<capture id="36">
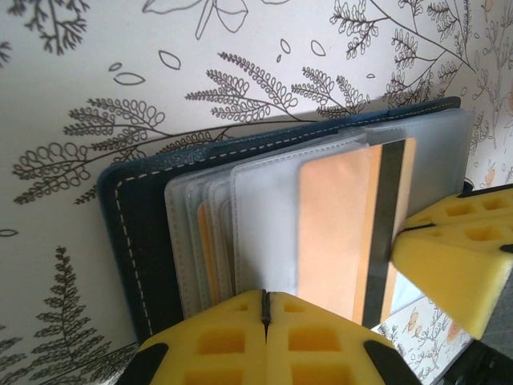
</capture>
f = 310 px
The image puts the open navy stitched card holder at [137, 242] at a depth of 72 millimetres.
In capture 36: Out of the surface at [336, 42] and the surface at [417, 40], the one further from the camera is the surface at [417, 40].
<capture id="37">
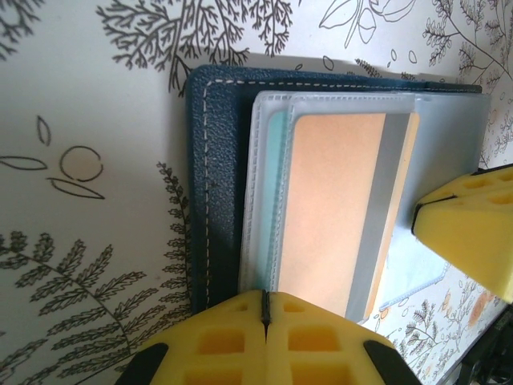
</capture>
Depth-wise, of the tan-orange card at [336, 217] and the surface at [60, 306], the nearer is the surface at [60, 306].
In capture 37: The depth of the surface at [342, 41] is 94 millimetres.
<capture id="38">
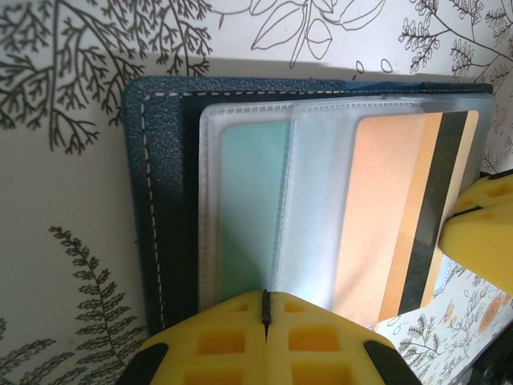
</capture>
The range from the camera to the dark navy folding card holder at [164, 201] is 68 millimetres.
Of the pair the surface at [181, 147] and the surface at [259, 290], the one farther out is the surface at [259, 290].
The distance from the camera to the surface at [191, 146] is 67 millimetres.
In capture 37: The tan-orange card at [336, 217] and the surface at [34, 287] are 79 millimetres apart.
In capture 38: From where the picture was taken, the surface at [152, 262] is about 72 millimetres away.
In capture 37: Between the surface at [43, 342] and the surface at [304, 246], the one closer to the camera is the surface at [43, 342].
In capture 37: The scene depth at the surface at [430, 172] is 130 millimetres.
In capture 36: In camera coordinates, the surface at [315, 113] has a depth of 102 millimetres.
